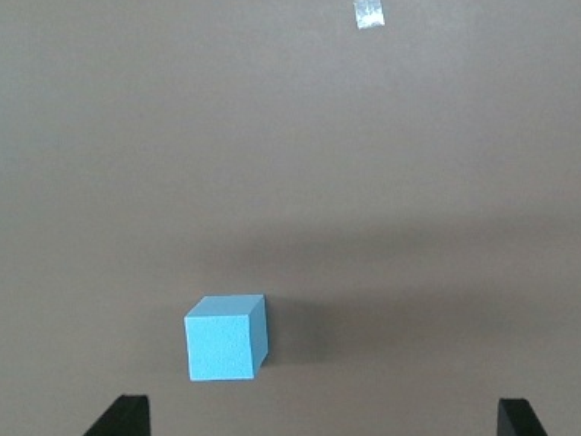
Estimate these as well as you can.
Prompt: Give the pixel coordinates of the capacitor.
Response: capacitor not found

Prompt: Where in the image do you see a blue block, and how far from the camera (in cm)?
Response: x=222, y=345, 53.8 cm

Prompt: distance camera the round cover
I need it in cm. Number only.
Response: no round cover visible

Prompt: Could you estimate how far the spot at x=485, y=333 is from the camera, in cm? Number only.
Response: 56.2

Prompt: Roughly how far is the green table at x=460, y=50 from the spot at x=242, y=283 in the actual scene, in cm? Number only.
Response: not in frame

